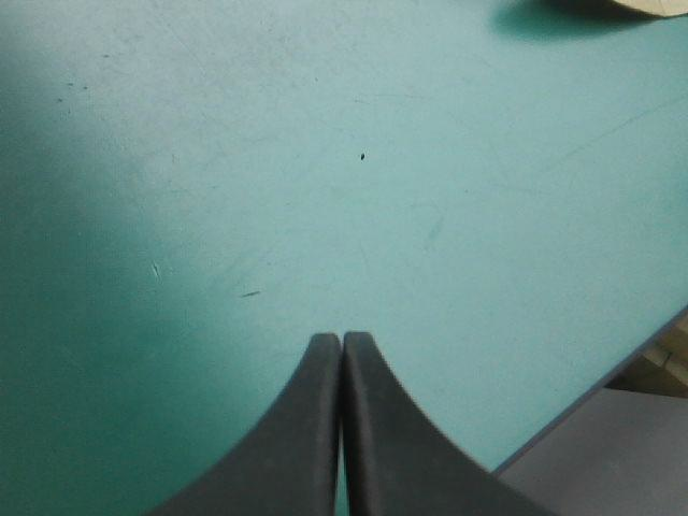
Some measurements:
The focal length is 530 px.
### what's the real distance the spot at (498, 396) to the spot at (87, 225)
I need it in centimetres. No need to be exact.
22 cm

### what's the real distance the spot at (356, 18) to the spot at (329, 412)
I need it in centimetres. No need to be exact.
32 cm

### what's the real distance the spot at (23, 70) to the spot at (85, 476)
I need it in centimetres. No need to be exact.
25 cm

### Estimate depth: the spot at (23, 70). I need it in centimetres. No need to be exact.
34 cm

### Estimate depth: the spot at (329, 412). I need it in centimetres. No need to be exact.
8 cm

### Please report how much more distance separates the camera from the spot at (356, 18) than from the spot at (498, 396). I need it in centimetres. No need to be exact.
12 cm

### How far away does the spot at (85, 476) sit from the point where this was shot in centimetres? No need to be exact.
22 cm

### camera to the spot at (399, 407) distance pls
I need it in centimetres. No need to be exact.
8 cm

